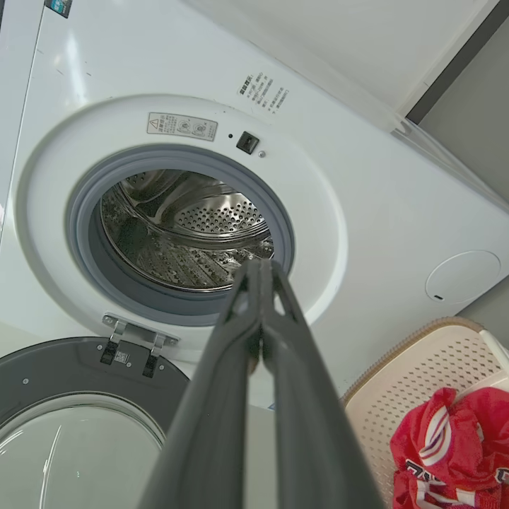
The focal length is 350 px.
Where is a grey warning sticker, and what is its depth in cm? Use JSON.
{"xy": [165, 122], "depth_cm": 42.5}
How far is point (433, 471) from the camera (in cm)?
46.1
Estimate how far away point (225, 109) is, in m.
0.41
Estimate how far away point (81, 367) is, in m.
0.57
